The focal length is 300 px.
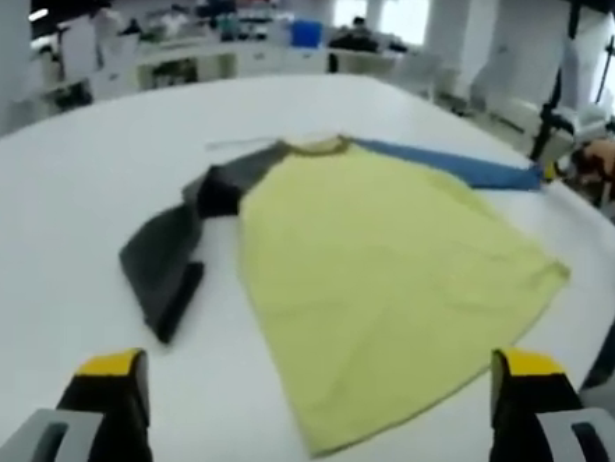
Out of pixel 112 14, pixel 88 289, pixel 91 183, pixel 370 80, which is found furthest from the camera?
pixel 112 14

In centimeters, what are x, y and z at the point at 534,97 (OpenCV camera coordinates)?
(333.1, -197.5, 307.0)

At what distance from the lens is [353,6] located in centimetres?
483.1

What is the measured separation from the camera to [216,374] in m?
0.19

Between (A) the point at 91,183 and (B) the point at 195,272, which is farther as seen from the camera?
(A) the point at 91,183

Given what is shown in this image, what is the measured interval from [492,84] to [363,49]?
8.674 feet

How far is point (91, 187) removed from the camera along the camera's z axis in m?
0.37

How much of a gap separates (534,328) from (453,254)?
12.6cm

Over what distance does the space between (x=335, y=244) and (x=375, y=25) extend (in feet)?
20.03

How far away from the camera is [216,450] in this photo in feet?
0.48

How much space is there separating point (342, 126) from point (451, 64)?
4.08 meters

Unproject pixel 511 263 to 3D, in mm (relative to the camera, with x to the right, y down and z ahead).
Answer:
(243, 39, 293)

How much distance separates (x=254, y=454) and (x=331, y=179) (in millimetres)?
336

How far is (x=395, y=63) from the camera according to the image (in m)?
2.38

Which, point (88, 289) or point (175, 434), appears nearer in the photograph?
point (175, 434)

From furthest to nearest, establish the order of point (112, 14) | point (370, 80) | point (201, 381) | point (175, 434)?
point (112, 14)
point (370, 80)
point (201, 381)
point (175, 434)

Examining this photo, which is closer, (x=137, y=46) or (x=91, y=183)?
(x=91, y=183)

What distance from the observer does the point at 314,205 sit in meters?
0.35

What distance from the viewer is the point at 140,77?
1750mm

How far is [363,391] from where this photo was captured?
0.18 metres

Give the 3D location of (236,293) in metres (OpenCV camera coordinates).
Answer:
(-0.062, 0.054, 0.249)

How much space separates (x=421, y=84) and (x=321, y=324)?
2.67 metres

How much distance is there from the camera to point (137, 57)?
5.471 feet
